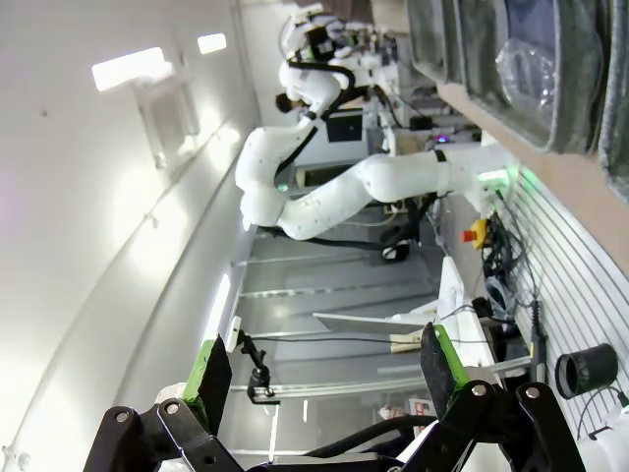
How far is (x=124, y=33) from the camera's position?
2176mm

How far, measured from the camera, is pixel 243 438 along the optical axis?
9.701 feet

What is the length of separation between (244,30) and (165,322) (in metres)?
4.556

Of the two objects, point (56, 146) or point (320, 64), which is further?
point (56, 146)

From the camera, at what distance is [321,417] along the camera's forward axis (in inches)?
120.64

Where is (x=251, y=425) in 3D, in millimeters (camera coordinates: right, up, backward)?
(-564, -1676, -3043)

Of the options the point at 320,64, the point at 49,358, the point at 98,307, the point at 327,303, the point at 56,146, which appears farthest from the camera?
the point at 327,303

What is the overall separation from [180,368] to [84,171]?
1.703 m

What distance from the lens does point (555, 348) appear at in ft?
2.147

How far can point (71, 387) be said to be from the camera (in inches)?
62.63

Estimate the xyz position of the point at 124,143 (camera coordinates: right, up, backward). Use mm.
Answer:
(-1333, 729, -2254)

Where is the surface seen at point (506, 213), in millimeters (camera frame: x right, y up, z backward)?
(528, 86, -875)

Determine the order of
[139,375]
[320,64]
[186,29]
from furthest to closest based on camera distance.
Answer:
[186,29] > [139,375] > [320,64]

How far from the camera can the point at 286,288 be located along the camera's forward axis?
14.217ft

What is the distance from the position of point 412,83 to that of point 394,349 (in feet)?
8.694

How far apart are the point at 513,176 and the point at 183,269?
274.0 centimetres

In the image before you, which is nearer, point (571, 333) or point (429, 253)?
point (571, 333)

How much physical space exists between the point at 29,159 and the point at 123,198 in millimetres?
820

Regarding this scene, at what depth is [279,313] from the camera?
13.514ft

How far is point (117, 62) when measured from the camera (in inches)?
83.38

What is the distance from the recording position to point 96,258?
1945mm

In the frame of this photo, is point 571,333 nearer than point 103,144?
Yes

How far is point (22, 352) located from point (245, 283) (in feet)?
10.383
